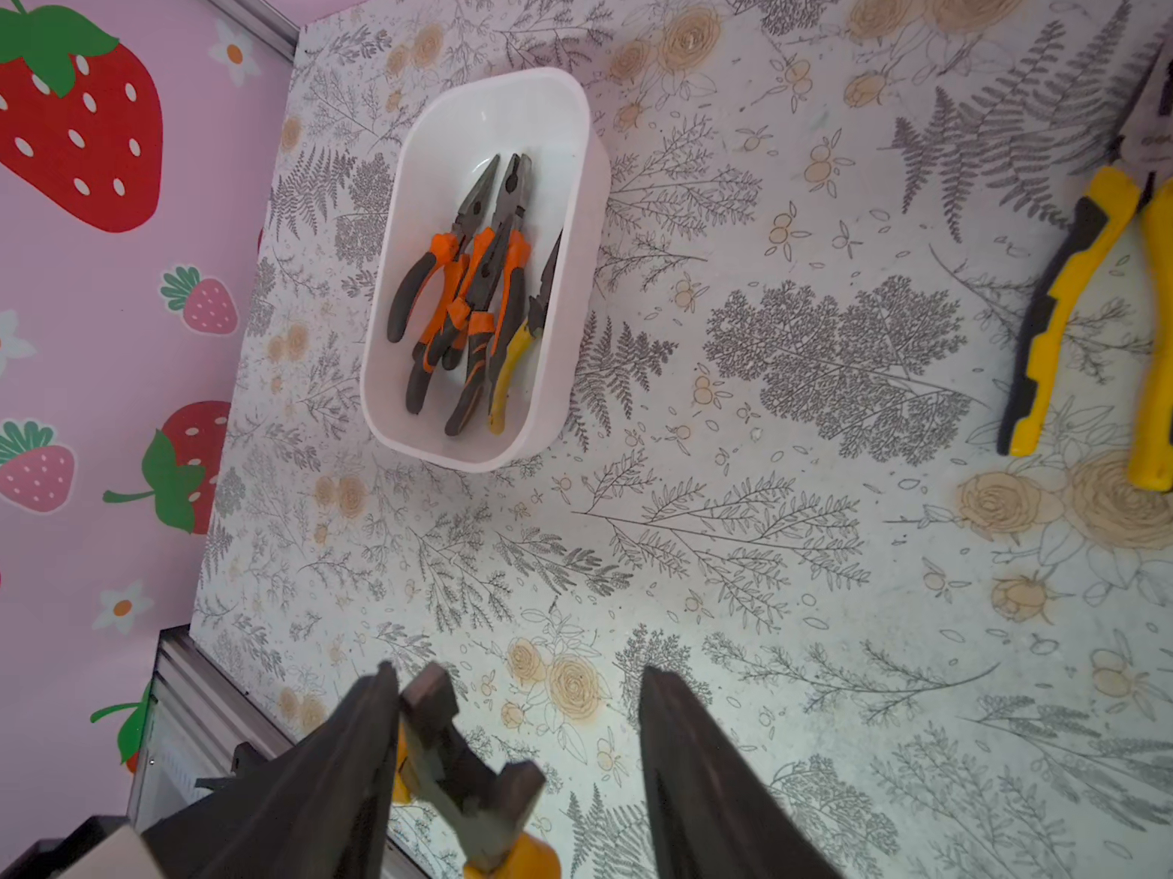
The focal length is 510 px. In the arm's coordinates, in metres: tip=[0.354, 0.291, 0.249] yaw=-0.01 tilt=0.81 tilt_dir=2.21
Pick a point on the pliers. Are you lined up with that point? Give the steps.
Pliers: pixel (446, 252)
Going straight down, the gripper lands at: (737, 572)
Error right in the image ≈ -0.195 m
Error up in the image ≈ 0.219 m
Image right, in the arm's axes = (cos(yaw), sin(yaw)) = (cos(-0.01), sin(-0.01)) = (1.000, -0.010)
Image up, in the arm's axes = (-sin(yaw), cos(yaw)) = (0.010, 1.000)
Move = error right × image right + error up × image up = -0.195 × (1.000, -0.010) + 0.219 × (0.010, 1.000) = (-0.193, 0.221) m
New position = tip + move = (0.354, 0.291) + (-0.193, 0.221) = (0.161, 0.512) m
Distance to move = √((-0.193)² + 0.221²) = 0.293 m
Lined up (within 0.02 m)? 0.293 ≥ 0.02, so no
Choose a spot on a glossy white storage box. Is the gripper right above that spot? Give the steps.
Glossy white storage box: pixel (521, 112)
Going straight down, the gripper lands at: (737, 572)
Error right in the image ≈ -0.124 m
Error up in the image ≈ 0.302 m
Image right, in the arm's axes = (cos(yaw), sin(yaw)) = (cos(-0.01), sin(-0.01)) = (1.000, -0.010)
Image up, in the arm's axes = (-sin(yaw), cos(yaw)) = (0.010, 1.000)
Move = error right × image right + error up × image up = -0.124 × (1.000, -0.010) + 0.302 × (0.010, 1.000) = (-0.121, 0.303) m
New position = tip + move = (0.354, 0.291) + (-0.121, 0.303) = (0.233, 0.594) m
Distance to move = √((-0.121)² + 0.303²) = 0.326 m
Lined up (within 0.02 m)? 0.326 ≥ 0.02, so no
